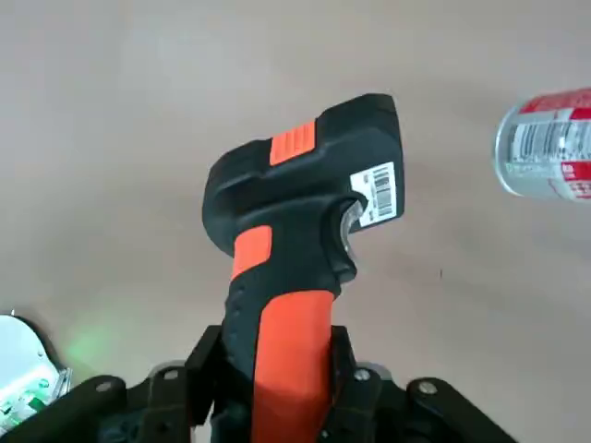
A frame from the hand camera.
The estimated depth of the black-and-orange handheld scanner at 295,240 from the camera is 14.0 cm.
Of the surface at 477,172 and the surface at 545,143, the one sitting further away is the surface at 477,172.
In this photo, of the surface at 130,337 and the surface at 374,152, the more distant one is the surface at 130,337.
